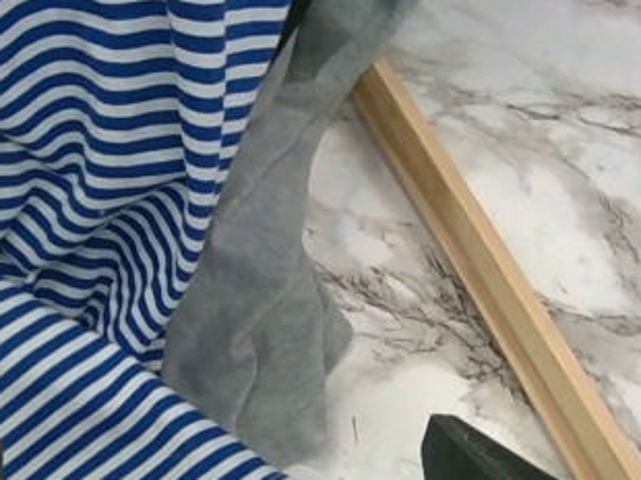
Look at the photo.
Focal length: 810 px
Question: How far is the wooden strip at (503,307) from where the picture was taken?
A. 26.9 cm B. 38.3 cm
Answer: B. 38.3 cm

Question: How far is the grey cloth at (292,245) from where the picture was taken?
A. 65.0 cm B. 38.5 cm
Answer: B. 38.5 cm

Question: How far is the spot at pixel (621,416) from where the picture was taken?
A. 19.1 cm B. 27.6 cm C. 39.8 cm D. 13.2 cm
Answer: C. 39.8 cm

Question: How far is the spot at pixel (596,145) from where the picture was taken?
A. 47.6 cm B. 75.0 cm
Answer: A. 47.6 cm

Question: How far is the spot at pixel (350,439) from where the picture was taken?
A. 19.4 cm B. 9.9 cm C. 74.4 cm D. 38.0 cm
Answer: D. 38.0 cm

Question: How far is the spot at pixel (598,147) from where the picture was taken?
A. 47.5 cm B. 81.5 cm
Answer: A. 47.5 cm

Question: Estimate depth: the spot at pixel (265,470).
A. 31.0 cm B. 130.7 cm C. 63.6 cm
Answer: A. 31.0 cm

